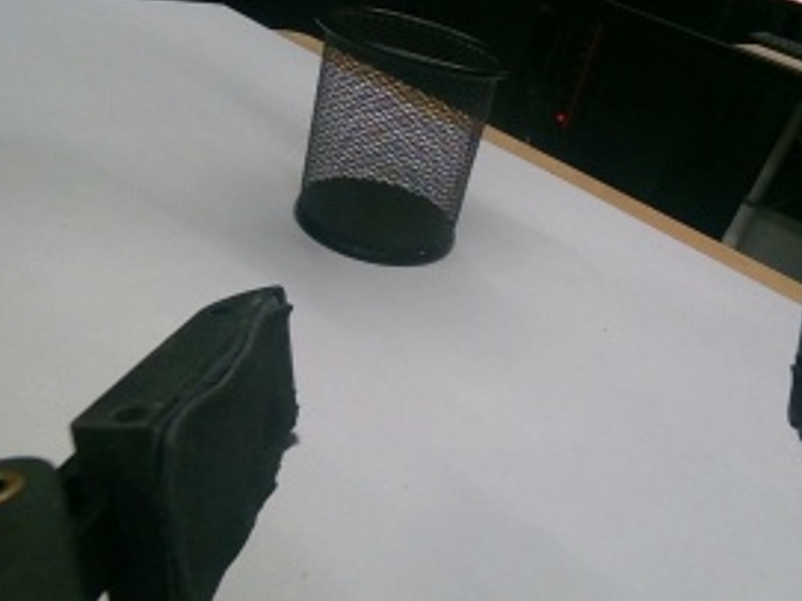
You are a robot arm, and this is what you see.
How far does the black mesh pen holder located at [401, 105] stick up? 98 millimetres
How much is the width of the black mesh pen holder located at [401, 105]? 76 millimetres
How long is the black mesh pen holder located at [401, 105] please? 124 millimetres
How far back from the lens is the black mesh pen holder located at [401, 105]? 269 millimetres
